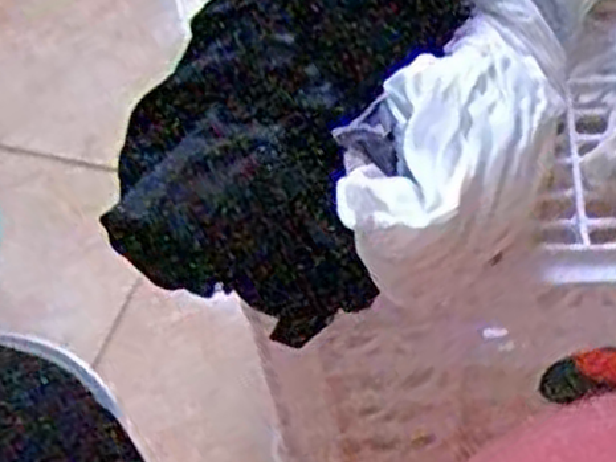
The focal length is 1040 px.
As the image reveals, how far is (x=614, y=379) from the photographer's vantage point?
0.587 m

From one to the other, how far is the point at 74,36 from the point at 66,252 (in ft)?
0.950

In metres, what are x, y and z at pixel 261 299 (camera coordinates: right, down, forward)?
(-0.022, 0.033, 0.512)

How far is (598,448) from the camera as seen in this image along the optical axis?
58.7 centimetres

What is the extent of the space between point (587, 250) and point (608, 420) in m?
0.133

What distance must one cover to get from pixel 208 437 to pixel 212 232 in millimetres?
316

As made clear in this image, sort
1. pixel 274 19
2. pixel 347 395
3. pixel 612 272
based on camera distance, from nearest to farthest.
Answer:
pixel 612 272 < pixel 274 19 < pixel 347 395

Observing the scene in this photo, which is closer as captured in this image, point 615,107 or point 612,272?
point 612,272

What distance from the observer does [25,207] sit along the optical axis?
99.1 centimetres

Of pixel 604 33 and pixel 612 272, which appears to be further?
pixel 604 33

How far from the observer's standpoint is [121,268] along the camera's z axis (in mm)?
913

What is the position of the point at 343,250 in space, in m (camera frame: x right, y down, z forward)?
(0.018, 0.009, 0.502)

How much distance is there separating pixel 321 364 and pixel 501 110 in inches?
8.25

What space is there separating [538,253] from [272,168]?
0.144 metres

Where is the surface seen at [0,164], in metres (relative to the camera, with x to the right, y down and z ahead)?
(-0.276, -0.061, 0.988)

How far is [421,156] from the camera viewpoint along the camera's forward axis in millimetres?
445

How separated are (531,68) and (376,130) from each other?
101 mm

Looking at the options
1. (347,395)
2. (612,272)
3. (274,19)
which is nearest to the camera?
(612,272)

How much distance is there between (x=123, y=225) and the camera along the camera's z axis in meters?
0.520

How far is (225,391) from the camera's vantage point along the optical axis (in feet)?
2.628

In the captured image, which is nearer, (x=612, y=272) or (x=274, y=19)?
(x=612, y=272)

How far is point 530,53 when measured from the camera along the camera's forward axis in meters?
0.540

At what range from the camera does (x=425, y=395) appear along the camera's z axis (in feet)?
2.062
